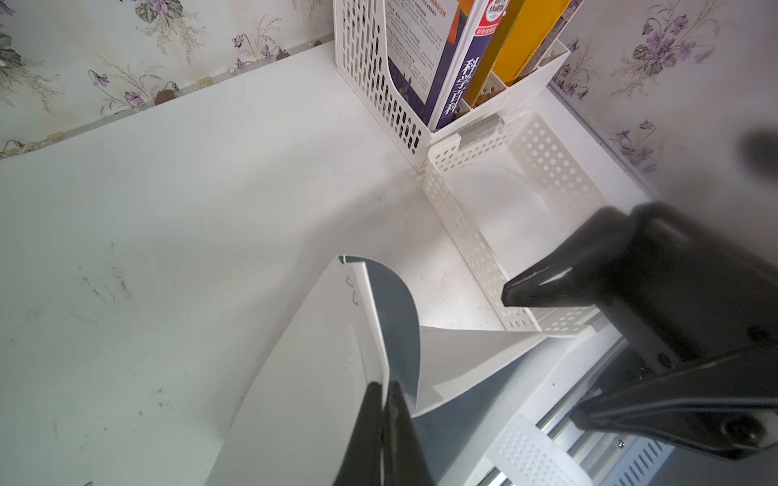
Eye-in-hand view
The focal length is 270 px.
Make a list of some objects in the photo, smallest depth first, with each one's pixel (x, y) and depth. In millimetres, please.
- blue book: [435, 48]; 334 mm
- yellow book: [525, 24]; 417 mm
- white plastic basket: [360, 36]; 419 mm
- white plastic basket: [507, 195]; 474 mm

